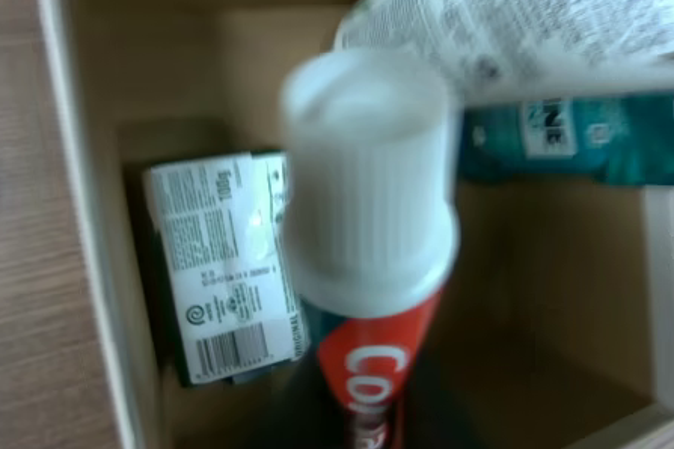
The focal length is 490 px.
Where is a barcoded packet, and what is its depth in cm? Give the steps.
Location: (220, 270)
Endpoints: (213, 156), (240, 381)
Span in pixels = √((240 - 213)² + (381 - 156)²) = 227 px
Actual span ≈ 8.8 cm
Depth = focal length × actual span / span in pixels = 490 × 8.8 / 227 = 19.0 cm
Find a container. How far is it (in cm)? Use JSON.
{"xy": [101, 210], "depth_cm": 11.1}
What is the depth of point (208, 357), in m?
0.185
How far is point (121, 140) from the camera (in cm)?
19.6
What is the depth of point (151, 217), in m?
0.181
